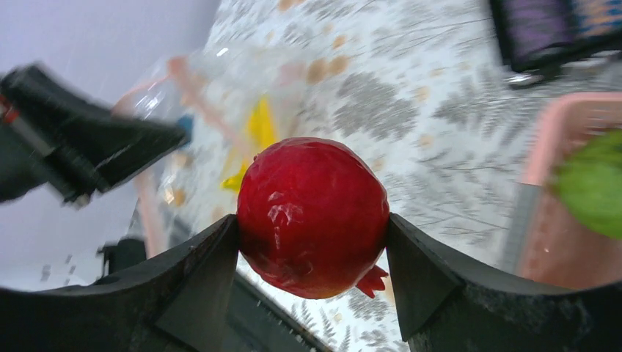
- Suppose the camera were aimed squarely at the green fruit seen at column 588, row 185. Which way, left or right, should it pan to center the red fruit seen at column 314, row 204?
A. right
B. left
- B
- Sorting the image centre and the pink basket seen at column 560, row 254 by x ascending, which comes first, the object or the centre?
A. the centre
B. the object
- A
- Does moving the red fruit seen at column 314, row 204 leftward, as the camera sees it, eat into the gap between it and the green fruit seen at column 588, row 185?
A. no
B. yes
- A
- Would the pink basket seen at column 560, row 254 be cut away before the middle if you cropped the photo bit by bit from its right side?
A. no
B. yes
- B
